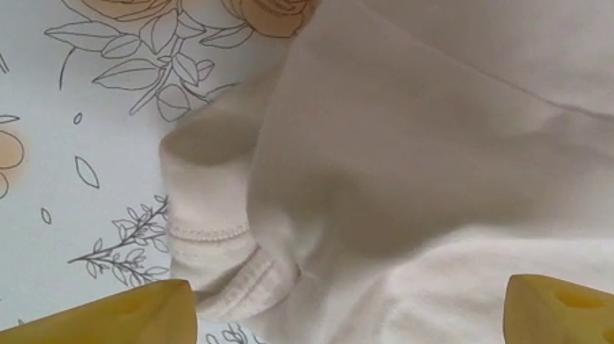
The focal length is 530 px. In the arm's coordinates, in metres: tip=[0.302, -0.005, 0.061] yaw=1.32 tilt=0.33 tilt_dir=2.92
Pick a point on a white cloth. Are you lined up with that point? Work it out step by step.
White cloth: at (523, 89)
Where the gripper would land: (349, 224)
Gap right in the image ~ 0.043 m
Gap up in the image ~ 0.034 m
Image right, in the arm's axes = (cos(yaw), sin(yaw)) = (cos(1.32), sin(1.32)) = (0.248, 0.969)
Image up, in the arm's axes = (-sin(yaw), cos(yaw)) = (-0.969, 0.248)
Move = gap right * image right + gap up * image up = 0.043 * (0.248, 0.969) + 0.034 * (-0.969, 0.248) = (-0.022, 0.050) m
Goal = tip + move = (0.302, -0.005) + (-0.022, 0.050) = (0.280, 0.045) m
Length of the move = sqrt((-0.022)**2 + 0.050**2) = 0.055 m
Lined up (within 0.02 m)? 0.055 >= 0.02, so no
